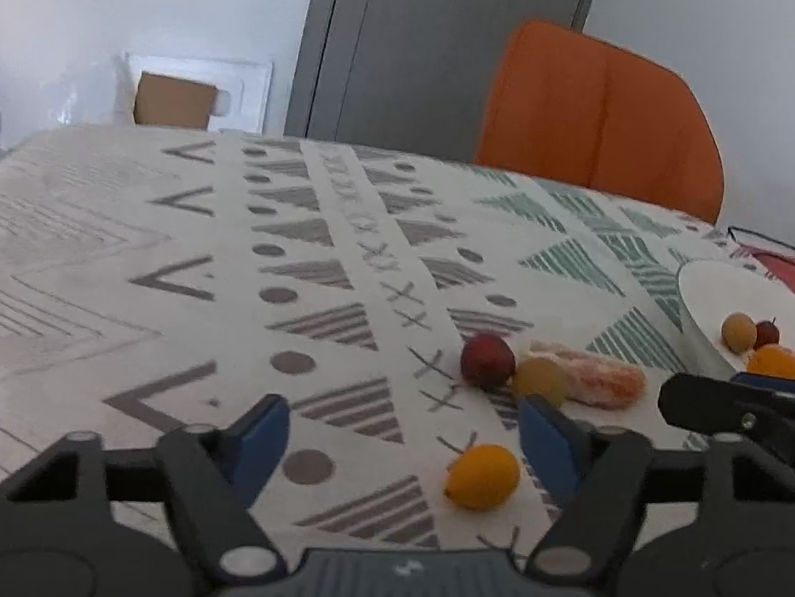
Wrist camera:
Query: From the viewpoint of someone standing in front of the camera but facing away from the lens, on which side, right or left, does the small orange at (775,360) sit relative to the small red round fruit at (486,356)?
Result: right
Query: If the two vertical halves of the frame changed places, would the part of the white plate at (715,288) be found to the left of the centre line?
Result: yes
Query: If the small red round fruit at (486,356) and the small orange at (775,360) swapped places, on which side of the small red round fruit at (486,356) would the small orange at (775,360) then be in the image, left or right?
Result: left
